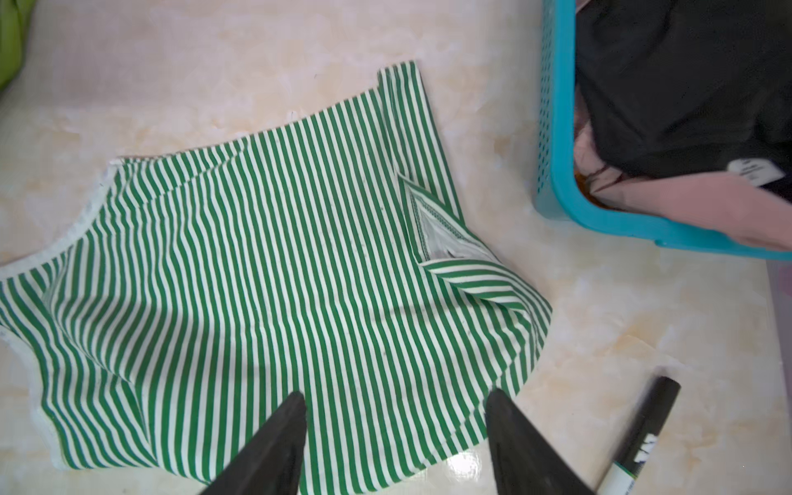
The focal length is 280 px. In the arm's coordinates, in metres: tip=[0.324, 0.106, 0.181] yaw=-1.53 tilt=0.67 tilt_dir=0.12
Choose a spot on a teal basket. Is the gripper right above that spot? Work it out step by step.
Teal basket: pixel (554, 179)
Spot straight below the gripper: (401, 344)
Error right in the image ≈ 0.097 m
Error up in the image ≈ 0.102 m
Image right, in the arm's axes = (cos(yaw), sin(yaw)) = (cos(-1.53), sin(-1.53)) = (0.041, -0.999)
Image up, in the arm's axes = (-sin(yaw), cos(yaw)) = (0.999, 0.041)
Move = error right * image right + error up * image up = 0.097 * (0.041, -0.999) + 0.102 * (0.999, 0.041) = (0.106, -0.093) m
Goal = tip + move = (0.324, 0.106) + (0.106, -0.093) = (0.430, 0.013) m
Distance to move = sqrt(0.106^2 + (-0.093)^2) = 0.141 m
Lined up (within 0.02 m)? 0.141 >= 0.02, so no
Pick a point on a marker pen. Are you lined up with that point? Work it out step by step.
Marker pen: pixel (631, 458)
Spot straight below the gripper: (401, 344)
Error right in the image ≈ 0.187 m
Error up in the image ≈ -0.083 m
Image right, in the arm's axes = (cos(yaw), sin(yaw)) = (cos(-1.53), sin(-1.53)) = (0.041, -0.999)
Image up, in the arm's axes = (-sin(yaw), cos(yaw)) = (0.999, 0.041)
Move = error right * image right + error up * image up = 0.187 * (0.041, -0.999) + (-0.083) * (0.999, 0.041) = (-0.075, -0.190) m
Goal = tip + move = (0.324, 0.106) + (-0.075, -0.190) = (0.249, -0.084) m
Distance to move = sqrt((-0.075)^2 + (-0.190)^2) = 0.204 m
Lined up (within 0.02 m)? 0.204 >= 0.02, so no
